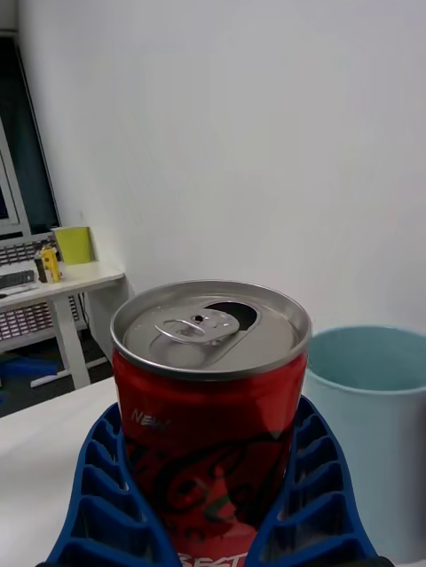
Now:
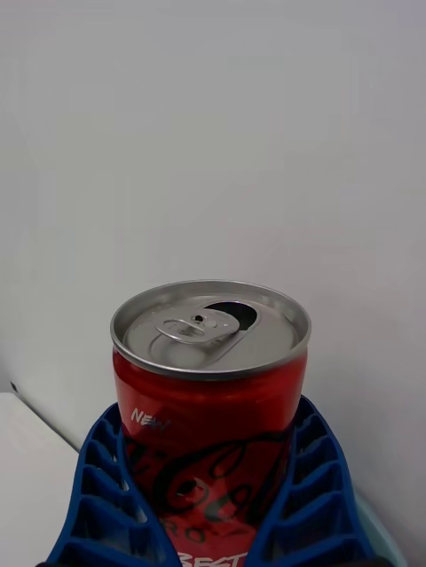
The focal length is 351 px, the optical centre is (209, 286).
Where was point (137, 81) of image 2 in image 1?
[324, 147]
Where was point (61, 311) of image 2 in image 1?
[258, 277]
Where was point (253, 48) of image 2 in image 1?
[381, 133]
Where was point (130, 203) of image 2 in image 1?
[315, 205]
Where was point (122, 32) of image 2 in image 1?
[318, 127]
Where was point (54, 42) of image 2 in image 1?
[279, 131]
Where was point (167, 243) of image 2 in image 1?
[335, 223]
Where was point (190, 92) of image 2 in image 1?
[351, 151]
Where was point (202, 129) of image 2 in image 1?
[357, 167]
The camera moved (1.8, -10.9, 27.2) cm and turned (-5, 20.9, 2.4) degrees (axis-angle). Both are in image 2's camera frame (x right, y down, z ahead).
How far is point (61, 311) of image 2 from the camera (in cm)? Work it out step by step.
Same point in image 1: (258, 277)
Lens distortion: small
Corrected for the turn = (258, 277) rotated by (5, -20.9, -2.4) degrees = (127, 246)
Disparity in x = 127 - 61 = 66 px
Pixels from centre = 127 - 209 = -82 px
Depth = (focal length * move right - pixels from centre * move ahead) / disparity = (351 * 1.8 - (-82) * 27.2) / 66 = (631.8 - (-2230.4)) / 66 = 2862.2 / 66 = 43.4 cm
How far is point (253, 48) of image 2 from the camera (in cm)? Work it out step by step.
Same point in image 1: (381, 133)
Lens distortion: too large to triangulate
Depth by eye: about 16.9 cm
